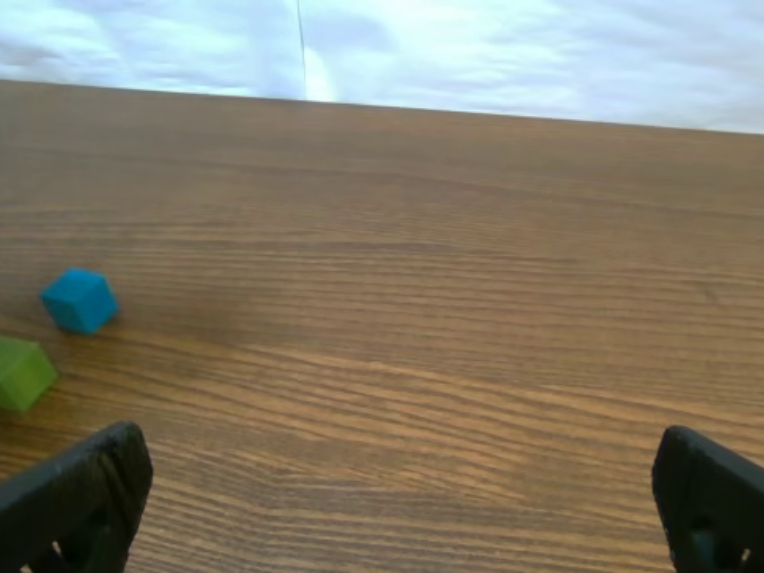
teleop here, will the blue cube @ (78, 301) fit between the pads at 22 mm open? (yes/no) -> no
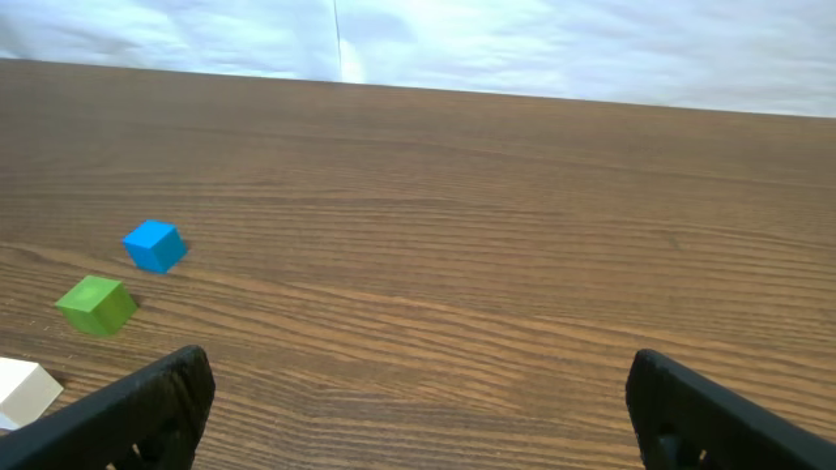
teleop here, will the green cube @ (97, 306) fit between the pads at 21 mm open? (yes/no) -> no
